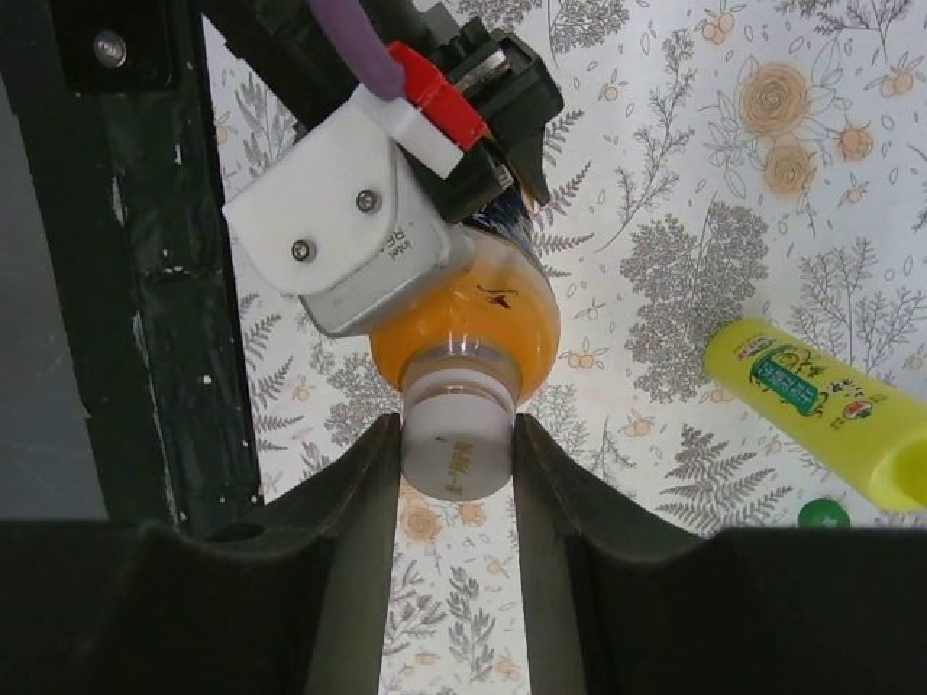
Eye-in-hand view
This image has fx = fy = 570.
Input: If this photo were printed on thin paper and viewed through the back against a light, would the white cap at pixel (455, 433) appear to the right or left of the yellow bottle at pixel (858, 423)?
Output: right
Input: Suppose both were swapped for identical balls at the same spots. Which ball would appear tinier, the white cap at pixel (455, 433) or the yellow bottle at pixel (858, 423)?
Output: the yellow bottle
Input: If the yellow bottle at pixel (858, 423) were moved to the opposite side of the gripper, would it then be to the left of the gripper from the camera's view?
Output: yes
Input: If the two objects were slid sideways until they lined up along the camera's line of sight, which would be blocked from view, the yellow bottle at pixel (858, 423) or the white cap at pixel (455, 433)?
Output: the yellow bottle
